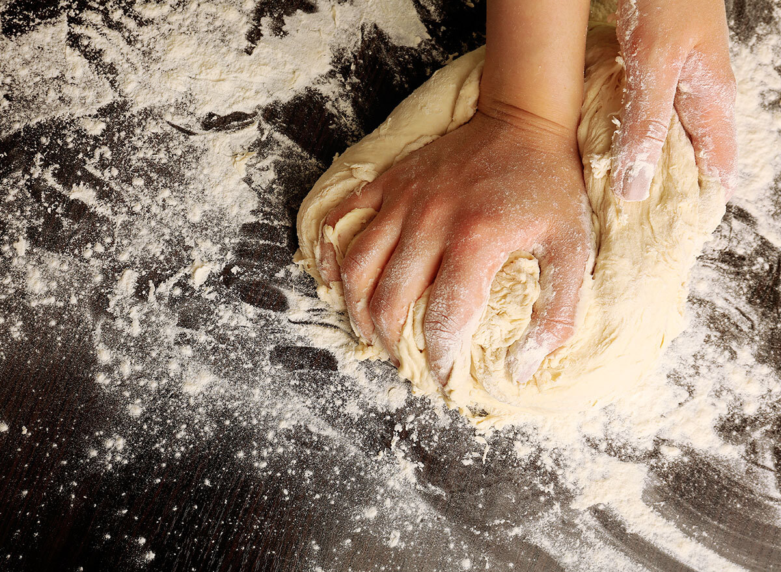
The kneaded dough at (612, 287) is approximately 23 centimetres in width.
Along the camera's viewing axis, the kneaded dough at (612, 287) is 32 centimetres out.
